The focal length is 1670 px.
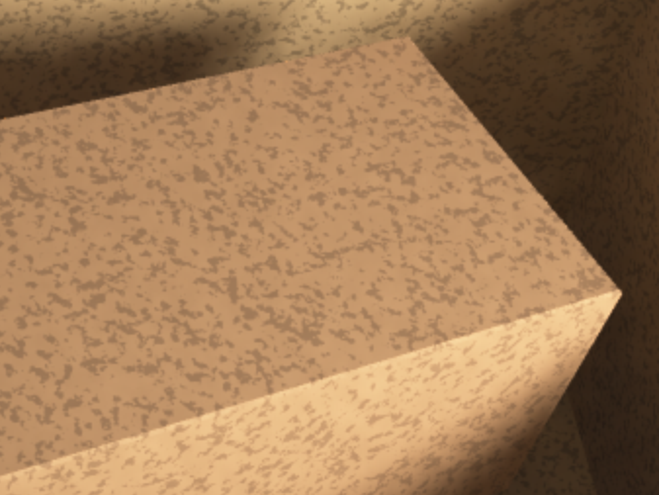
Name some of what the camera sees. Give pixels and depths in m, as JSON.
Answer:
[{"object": "box", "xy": [180, 339], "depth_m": 0.383}]

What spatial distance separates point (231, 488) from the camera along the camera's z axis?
1.319ft

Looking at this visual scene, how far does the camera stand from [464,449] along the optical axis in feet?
1.50

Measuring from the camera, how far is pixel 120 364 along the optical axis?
0.37m

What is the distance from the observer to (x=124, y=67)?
1.697ft

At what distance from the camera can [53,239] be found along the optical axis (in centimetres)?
39.4

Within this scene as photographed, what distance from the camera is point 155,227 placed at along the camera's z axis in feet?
1.33

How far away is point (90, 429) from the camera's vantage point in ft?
1.18

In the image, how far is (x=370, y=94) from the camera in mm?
461
